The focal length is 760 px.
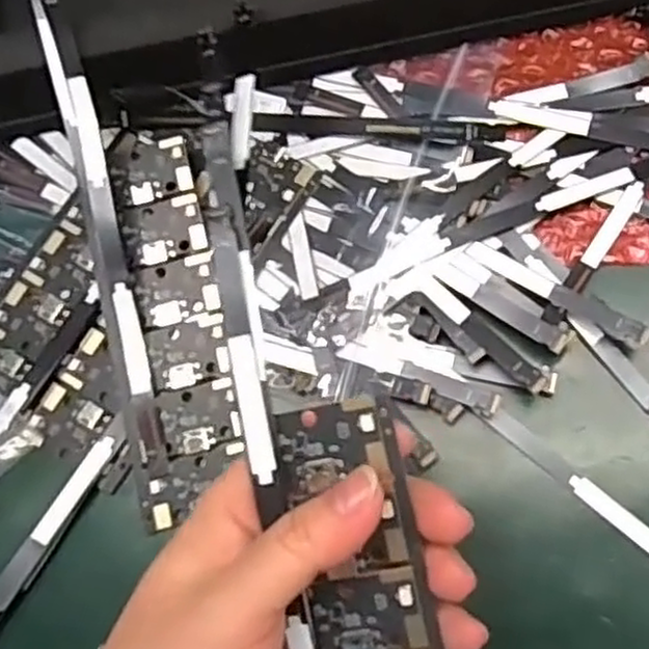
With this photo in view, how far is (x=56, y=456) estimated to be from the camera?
0.913 ft

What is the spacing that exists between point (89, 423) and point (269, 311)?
0.234ft

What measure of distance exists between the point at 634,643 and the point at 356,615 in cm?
9.5

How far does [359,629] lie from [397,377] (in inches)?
3.23

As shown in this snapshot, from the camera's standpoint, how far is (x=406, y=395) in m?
0.25

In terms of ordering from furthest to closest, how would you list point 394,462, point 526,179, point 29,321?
point 29,321 → point 526,179 → point 394,462

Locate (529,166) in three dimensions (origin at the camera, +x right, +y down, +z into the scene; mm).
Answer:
(75, -58, 266)

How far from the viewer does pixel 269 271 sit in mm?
278

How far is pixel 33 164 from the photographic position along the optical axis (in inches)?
12.13

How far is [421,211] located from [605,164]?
0.07 meters

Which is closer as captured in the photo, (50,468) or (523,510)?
(523,510)

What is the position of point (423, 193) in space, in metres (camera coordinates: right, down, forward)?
(0.036, -0.047, 0.268)

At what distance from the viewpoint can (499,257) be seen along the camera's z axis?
259 millimetres

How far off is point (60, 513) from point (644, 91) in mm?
253

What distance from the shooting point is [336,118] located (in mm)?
289

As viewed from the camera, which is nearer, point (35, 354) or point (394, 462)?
point (394, 462)

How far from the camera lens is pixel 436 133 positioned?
269mm

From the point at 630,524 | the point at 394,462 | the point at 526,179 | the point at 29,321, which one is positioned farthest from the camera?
the point at 29,321

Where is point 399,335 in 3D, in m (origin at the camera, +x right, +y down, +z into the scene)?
(0.026, 0.004, 0.260)

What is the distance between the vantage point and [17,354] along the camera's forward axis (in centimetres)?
29.0

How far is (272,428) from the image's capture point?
20.1 centimetres

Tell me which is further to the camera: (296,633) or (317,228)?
(317,228)

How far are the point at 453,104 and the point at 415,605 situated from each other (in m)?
0.18
